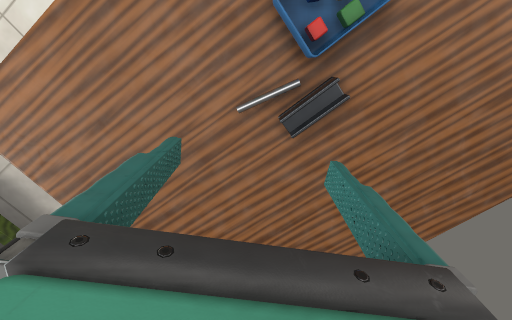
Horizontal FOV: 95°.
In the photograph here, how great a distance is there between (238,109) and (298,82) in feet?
0.409

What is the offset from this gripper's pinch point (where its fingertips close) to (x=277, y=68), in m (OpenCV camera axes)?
(0.041, -0.176, 0.243)

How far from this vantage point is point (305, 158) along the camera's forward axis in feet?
1.698

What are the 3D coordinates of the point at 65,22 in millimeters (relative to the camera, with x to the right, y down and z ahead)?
(-340, -246, 424)

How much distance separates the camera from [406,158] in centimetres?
51.7

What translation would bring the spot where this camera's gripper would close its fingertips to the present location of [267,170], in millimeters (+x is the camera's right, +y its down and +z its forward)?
(26, 22, 319)

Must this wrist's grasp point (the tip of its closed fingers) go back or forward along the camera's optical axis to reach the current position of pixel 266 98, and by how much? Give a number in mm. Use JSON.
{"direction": "forward", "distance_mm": 248}

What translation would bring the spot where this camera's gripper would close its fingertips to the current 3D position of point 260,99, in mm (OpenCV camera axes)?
(9, -118, 249)

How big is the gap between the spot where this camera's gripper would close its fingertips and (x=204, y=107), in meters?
0.308

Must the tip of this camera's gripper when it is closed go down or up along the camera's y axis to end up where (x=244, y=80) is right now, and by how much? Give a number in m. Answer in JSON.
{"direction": "up", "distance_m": 0.156}

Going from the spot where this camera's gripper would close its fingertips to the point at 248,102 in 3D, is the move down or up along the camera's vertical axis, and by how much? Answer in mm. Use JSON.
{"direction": "up", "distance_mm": 113}

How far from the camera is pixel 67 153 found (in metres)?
0.514

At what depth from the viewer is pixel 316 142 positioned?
50.4cm

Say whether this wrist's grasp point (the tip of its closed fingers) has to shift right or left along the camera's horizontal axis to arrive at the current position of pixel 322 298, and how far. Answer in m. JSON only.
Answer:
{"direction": "right", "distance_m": 0.018}

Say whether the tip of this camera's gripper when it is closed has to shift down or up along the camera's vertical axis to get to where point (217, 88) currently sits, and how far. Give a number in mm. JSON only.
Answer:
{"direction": "up", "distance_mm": 142}

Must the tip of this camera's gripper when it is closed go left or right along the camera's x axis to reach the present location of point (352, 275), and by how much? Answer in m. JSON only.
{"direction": "right", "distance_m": 0.029}

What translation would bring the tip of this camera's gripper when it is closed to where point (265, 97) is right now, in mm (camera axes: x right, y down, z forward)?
(19, -122, 247)

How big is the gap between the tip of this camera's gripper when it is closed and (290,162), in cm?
32.2

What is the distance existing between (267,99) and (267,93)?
0.037ft
